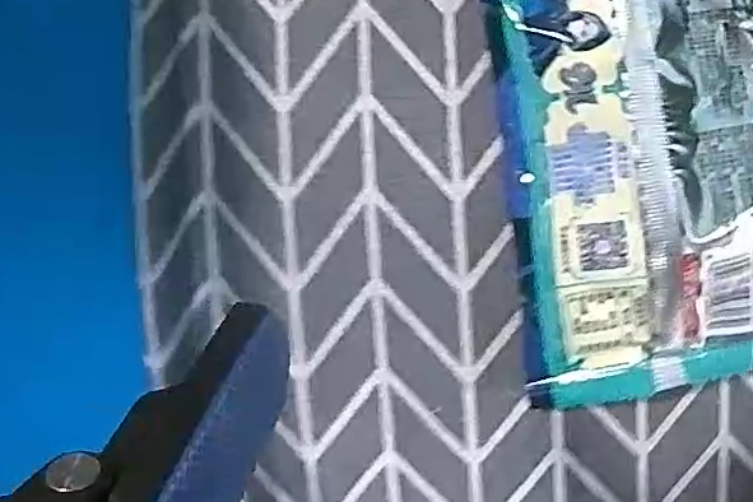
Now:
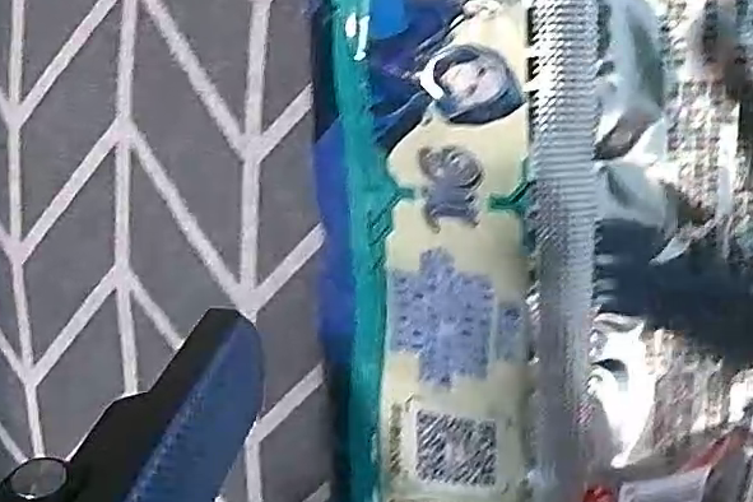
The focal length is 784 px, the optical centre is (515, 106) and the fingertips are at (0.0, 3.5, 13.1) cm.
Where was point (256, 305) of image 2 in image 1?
[463, 195]
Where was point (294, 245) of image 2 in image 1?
[484, 152]
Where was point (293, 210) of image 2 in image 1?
[481, 132]
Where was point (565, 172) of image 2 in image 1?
[638, 67]
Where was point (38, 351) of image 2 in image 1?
[303, 262]
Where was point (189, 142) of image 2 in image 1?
[411, 101]
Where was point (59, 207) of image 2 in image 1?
[320, 158]
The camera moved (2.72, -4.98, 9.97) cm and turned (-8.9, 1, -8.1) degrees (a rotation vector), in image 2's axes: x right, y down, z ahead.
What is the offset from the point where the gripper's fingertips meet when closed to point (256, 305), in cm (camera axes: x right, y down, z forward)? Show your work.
Same point in image 1: (463, 195)
Lens distortion: large, but it has little effect on this depth
Corrected for the turn = (463, 195) rotated by (8.9, -1, 8.1) degrees = (446, 64)
Parallax in y = 64 - 305 = -241 px
Pixels from centre = 64 - 106 = -42 px
Depth = (focal length * move down - pixels from centre * move ahead) / parallax = (784 * (-4.98) - (-42) * 9.97) / (-241) = (-3904.32 - (-418.74)) / (-241) = -3485.58 / (-241) = 14.5 cm
Right of the camera ≈ -5.1 cm
Down from the camera ≈ 3.9 cm
Offset = (right, down, depth) - fingertips = (-5.1, 3.9, 14.5) - (0.0, 3.5, 13.1) = (-5.1, 0.4, 1.4) cm
Would the fingertips close on that exact spot? no
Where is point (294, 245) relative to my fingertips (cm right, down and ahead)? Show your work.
Same point in image 1: (484, 152)
Lens distortion: small
Corrected for the turn = (484, 152) rotated by (8.9, -1, 8.1) degrees = (473, 24)
Parallax in y = 24 - 245 = -221 px
Pixels from centre = 24 - 106 = -82 px
Depth = (focal length * move down - pixels from centre * move ahead) / parallax = (784 * (-4.98) - (-82) * 9.97) / (-221) = (-3904.32 - (-817.54)) / (-221) = -3086.78 / (-221) = 14.0 cm
Right of the camera ≈ -4.1 cm
Down from the camera ≈ 2.6 cm
Offset = (right, down, depth) - fingertips = (-4.1, 2.6, 14.0) - (0.0, 3.5, 13.1) = (-4.1, -0.9, 0.9) cm
Would the fingertips close on that exact spot? maybe
